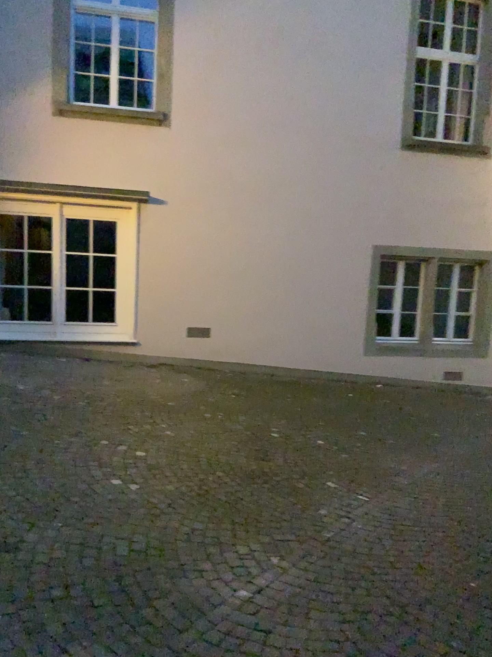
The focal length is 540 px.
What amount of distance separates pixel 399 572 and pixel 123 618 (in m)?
1.42

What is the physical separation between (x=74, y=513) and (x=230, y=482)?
1.14 m

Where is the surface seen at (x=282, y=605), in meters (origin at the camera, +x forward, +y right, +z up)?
(2.49, 0.17, -1.30)

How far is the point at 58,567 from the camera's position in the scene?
2.57 m

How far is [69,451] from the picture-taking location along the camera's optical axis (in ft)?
12.8

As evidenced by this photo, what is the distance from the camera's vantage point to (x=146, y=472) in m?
3.75

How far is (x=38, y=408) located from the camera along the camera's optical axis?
4684 mm

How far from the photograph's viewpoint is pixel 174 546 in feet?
9.45

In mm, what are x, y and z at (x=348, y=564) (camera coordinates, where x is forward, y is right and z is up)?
(2889, 549, -1289)

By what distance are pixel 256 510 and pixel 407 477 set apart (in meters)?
1.49

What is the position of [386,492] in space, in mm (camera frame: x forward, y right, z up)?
(3969, 1035, -1248)

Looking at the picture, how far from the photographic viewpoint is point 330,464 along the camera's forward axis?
447cm

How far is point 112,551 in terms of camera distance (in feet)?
9.03

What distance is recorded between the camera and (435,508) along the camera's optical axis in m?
3.72

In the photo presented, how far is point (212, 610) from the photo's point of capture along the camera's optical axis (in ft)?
7.90
